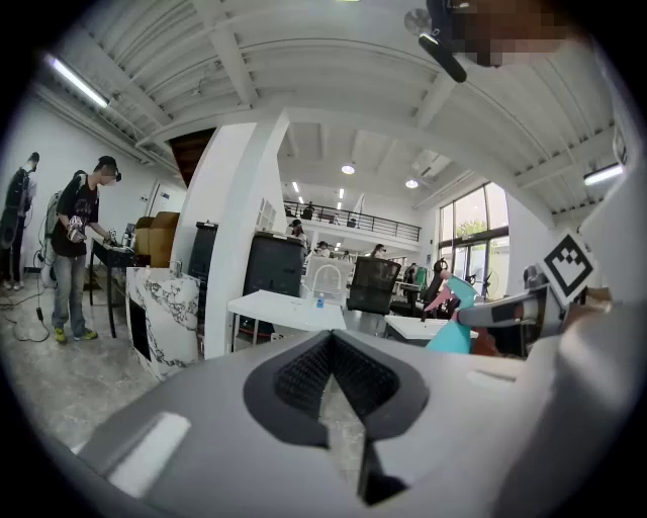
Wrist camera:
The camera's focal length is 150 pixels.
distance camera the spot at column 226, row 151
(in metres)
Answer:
1.66 m
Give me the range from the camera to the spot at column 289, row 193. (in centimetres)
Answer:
691 cm
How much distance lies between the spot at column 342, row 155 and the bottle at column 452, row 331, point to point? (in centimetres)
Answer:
727 cm
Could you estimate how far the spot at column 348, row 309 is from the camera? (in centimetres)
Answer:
157 cm
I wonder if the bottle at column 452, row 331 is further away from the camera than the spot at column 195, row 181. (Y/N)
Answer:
N
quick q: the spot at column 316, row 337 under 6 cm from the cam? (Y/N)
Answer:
N
